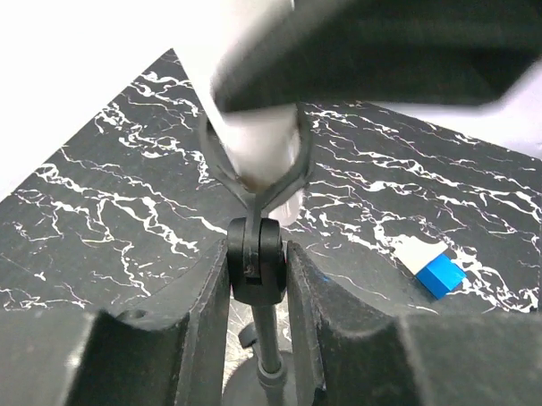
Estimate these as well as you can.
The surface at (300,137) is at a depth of 12 cm.
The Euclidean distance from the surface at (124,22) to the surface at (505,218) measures 67 cm.
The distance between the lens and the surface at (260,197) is 13 cm.
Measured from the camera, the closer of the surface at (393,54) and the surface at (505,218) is the surface at (393,54).
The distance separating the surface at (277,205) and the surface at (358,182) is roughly 41 cm.
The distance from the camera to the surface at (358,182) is 53 cm.
